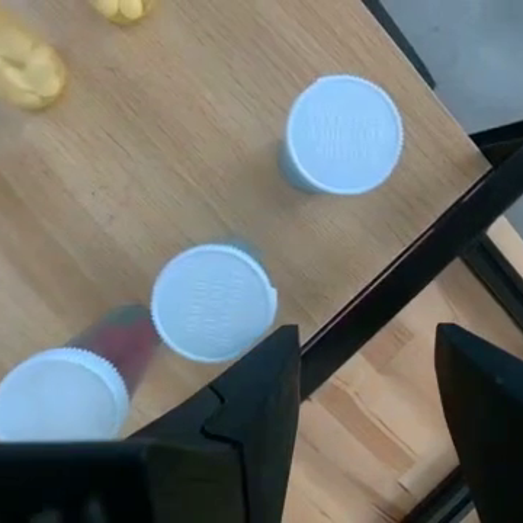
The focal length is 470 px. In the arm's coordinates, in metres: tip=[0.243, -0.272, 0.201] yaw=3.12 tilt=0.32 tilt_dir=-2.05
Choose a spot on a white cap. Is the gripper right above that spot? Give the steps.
White cap: at (212, 302)
Spot straight below the gripper: (352, 318)
Gap right in the image ≈ -0.036 m
Gap up in the image ≈ 0.010 m
Image right, in the arm's axes = (cos(yaw), sin(yaw)) = (cos(3.12), sin(3.12)) = (-1.000, 0.022)
Image up, in the arm's axes = (-sin(yaw), cos(yaw)) = (-0.022, -1.000)
Move = gap right · image right + gap up · image up = -0.036 · (-1.000, 0.022) + 0.010 · (-0.022, -1.000) = (0.036, -0.011) m
Goal = tip + move = (0.243, -0.272) + (0.036, -0.011) = (0.279, -0.283) m
Distance to move = √(0.036² + (-0.011)²) = 0.038 m
Lined up (within 0.02 m)? 0.038 ≥ 0.02, so no
